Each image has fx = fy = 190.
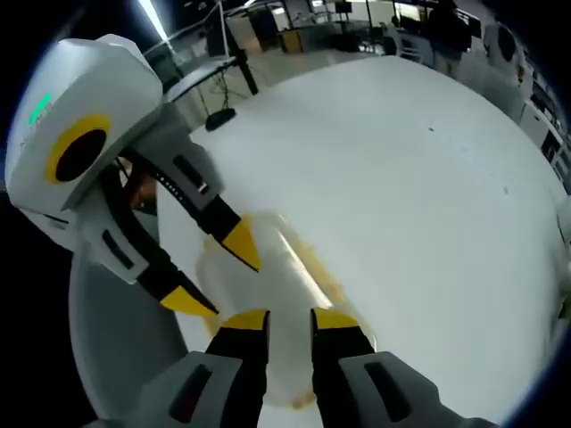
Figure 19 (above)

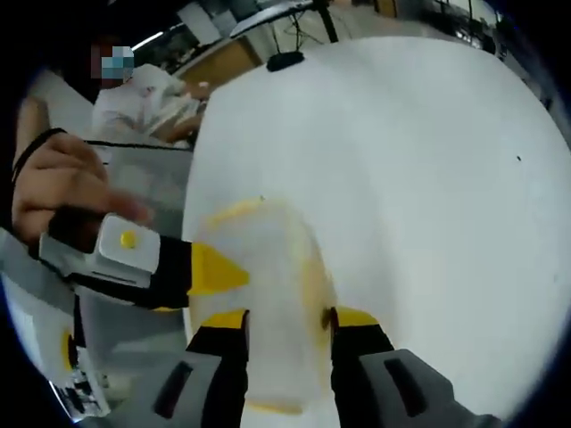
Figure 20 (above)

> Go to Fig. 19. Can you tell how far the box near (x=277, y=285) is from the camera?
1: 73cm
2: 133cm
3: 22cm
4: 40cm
3
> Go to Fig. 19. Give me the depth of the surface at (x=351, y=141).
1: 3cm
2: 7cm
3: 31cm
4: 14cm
3
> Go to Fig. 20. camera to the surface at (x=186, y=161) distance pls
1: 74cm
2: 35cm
2
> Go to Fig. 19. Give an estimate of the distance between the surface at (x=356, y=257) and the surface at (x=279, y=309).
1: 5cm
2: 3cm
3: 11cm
3
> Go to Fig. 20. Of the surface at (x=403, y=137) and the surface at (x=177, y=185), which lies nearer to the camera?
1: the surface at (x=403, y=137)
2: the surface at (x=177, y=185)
1
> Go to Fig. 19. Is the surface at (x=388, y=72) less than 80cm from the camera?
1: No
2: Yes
2
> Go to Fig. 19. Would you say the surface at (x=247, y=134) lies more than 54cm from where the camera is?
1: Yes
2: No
2
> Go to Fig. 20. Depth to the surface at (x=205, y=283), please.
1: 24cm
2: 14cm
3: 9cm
3
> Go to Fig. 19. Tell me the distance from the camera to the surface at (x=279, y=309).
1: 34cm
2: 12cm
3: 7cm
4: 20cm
4
